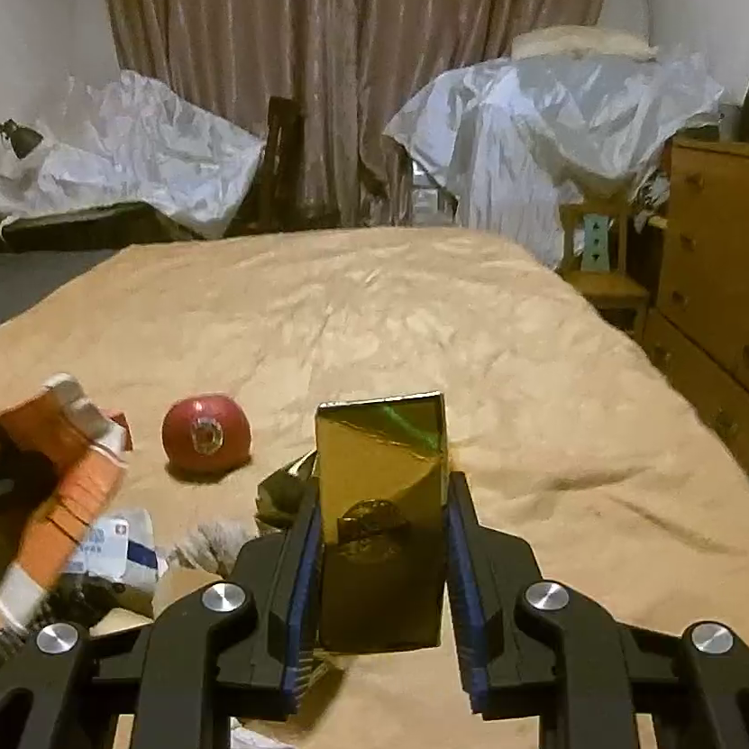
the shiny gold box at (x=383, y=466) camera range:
0.11 meters.
